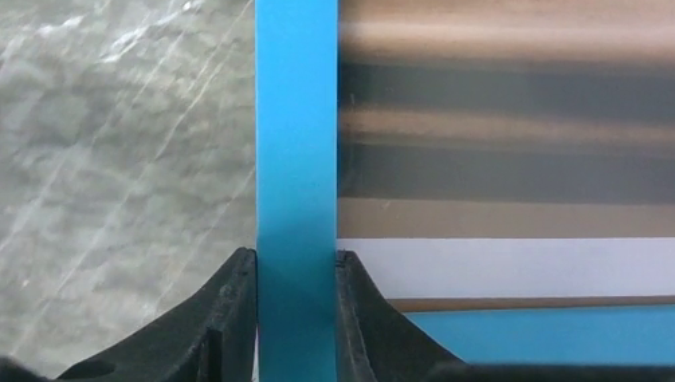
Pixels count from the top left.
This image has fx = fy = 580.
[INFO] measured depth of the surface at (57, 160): 228 millimetres.
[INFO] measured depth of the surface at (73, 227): 231 millimetres.
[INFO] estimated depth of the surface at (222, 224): 230 millimetres.
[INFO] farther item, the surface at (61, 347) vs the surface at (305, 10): The surface at (61, 347).
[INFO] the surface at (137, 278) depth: 233 millimetres.
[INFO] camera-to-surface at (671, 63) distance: 171 millimetres.
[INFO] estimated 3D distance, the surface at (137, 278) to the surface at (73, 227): 33 millimetres.
